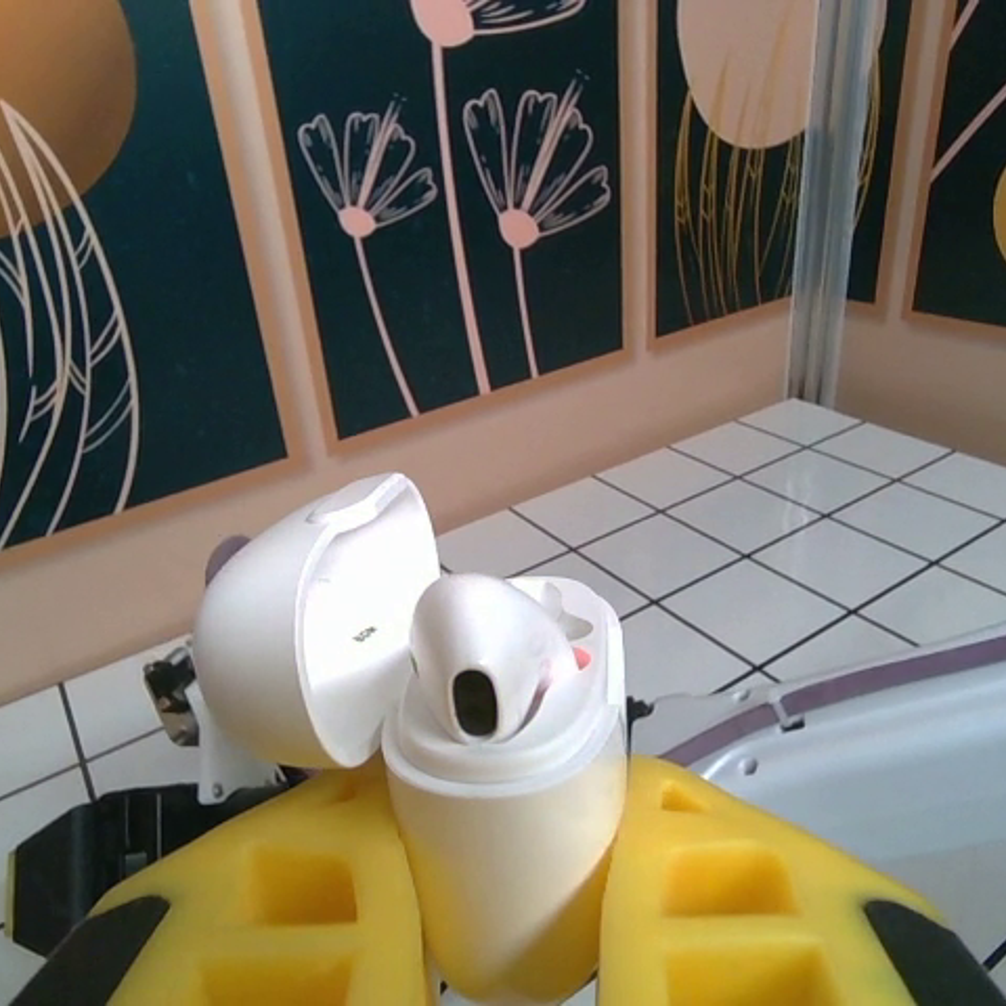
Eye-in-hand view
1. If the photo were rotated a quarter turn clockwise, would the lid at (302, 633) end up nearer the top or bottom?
Top
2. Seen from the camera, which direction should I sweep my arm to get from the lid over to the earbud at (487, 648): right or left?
Right
